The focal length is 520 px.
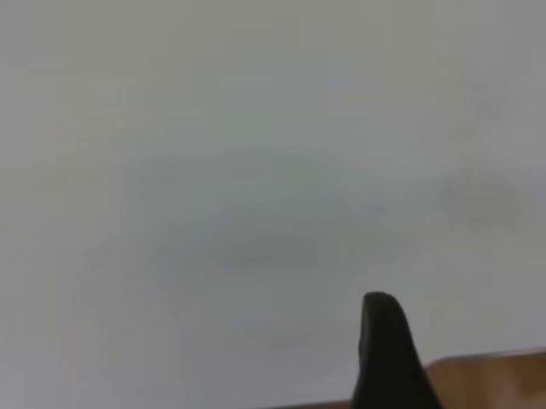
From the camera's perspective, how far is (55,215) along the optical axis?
45.9 centimetres

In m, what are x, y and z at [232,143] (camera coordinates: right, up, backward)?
(-0.044, 0.064, -0.496)

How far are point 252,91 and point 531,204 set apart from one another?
0.280 meters

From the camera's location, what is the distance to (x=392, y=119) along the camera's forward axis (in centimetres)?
51.0

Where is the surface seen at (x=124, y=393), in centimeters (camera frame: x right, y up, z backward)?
(-11.6, -13.7, -39.5)

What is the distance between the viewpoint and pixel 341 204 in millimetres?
468

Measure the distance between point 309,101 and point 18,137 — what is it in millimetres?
278

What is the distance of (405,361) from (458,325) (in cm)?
35.3

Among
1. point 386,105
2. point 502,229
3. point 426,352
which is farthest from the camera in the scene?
point 386,105

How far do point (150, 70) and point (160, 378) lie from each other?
0.305 meters

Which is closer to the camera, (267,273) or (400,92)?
(267,273)

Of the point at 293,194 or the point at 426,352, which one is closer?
the point at 426,352

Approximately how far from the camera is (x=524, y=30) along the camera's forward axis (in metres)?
0.561

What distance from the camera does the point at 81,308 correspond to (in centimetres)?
42.2

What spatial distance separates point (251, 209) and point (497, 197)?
22.1 cm

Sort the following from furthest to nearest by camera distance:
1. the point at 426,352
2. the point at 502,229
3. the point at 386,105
the point at 386,105
the point at 502,229
the point at 426,352

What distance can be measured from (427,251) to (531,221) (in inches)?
3.87

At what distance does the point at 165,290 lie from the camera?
1.411 feet

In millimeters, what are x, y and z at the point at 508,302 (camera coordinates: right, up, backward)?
(187, -75, -430)

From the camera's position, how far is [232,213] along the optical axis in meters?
0.462

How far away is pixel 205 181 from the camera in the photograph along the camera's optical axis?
1.565ft

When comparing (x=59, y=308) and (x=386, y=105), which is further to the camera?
(x=386, y=105)

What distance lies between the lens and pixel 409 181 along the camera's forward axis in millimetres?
479
